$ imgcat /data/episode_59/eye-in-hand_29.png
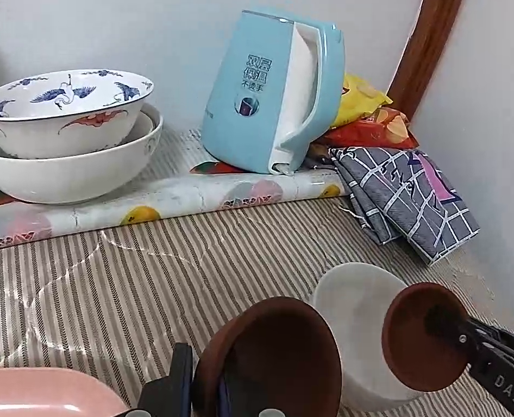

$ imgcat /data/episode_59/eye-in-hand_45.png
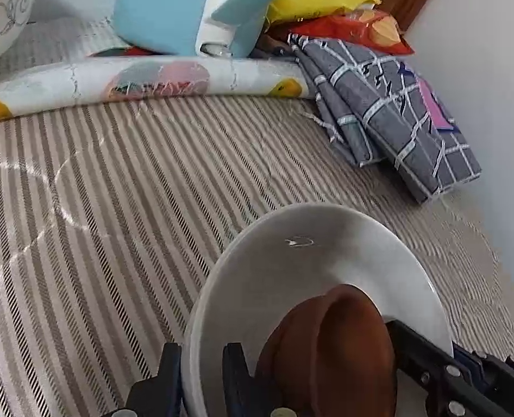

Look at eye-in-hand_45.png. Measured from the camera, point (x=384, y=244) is 146 mm away.
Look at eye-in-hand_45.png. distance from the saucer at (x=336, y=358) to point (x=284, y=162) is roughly 160 mm
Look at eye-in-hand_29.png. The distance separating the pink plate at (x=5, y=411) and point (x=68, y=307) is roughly 100 mm.
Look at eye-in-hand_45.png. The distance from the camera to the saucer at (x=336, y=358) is 125 mm.
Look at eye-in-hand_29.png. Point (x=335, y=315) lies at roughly 260 mm from the camera.
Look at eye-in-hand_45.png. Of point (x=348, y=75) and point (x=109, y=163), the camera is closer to point (x=109, y=163).
